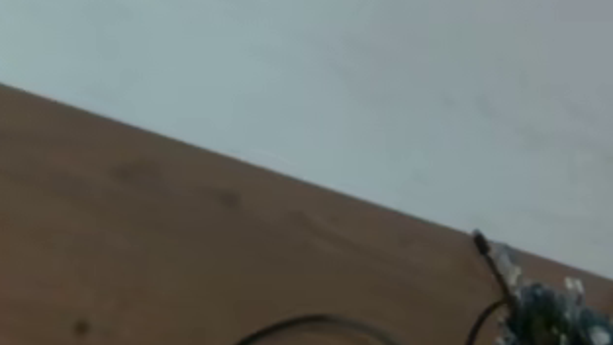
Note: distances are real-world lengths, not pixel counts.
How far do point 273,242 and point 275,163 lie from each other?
0.133 m

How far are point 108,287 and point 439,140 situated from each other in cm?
38.6

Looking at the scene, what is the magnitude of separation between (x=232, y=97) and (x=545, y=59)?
29.7 cm

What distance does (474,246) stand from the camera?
71.5 cm

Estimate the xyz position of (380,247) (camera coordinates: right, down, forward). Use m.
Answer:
(0.065, 0.069, 0.625)

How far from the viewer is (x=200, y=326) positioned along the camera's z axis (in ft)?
1.402

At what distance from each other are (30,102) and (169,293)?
26.4 cm

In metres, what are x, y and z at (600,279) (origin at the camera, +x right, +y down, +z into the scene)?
(0.308, 0.113, 0.774)

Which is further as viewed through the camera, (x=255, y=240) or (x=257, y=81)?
(x=257, y=81)

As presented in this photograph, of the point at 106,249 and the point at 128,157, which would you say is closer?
the point at 106,249

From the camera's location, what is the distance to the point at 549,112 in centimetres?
67.8

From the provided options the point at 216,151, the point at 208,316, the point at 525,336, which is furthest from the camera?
the point at 216,151

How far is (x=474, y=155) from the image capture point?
0.692 meters

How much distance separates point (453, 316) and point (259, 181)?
20.9 centimetres

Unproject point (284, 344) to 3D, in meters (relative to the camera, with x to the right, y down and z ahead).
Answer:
(-0.017, 0.117, 0.451)

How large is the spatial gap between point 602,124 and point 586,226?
11.9 cm

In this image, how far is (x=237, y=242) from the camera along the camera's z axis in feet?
1.744

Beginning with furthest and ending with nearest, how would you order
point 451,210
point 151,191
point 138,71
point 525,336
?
point 451,210 > point 138,71 > point 151,191 > point 525,336

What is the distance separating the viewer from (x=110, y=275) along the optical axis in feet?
1.403

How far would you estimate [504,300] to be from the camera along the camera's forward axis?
0.641 m

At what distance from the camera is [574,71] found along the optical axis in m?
0.661

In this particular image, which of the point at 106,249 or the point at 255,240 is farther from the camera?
the point at 255,240

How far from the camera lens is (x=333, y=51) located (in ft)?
2.027
